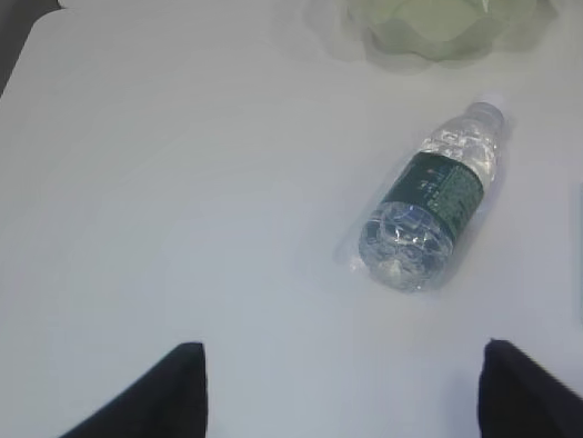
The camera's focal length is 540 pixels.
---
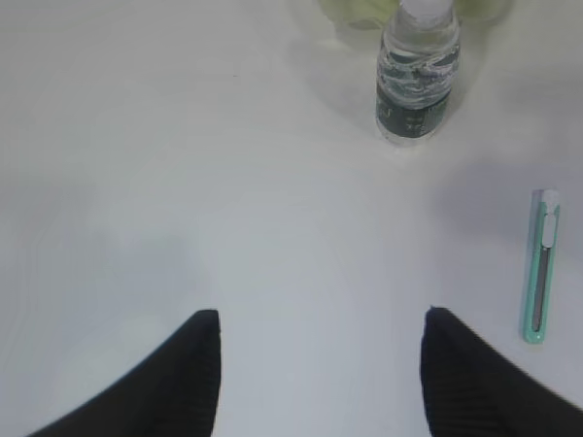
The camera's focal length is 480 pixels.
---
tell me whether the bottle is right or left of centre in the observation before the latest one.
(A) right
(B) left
A
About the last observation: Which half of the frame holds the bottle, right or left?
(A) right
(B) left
A
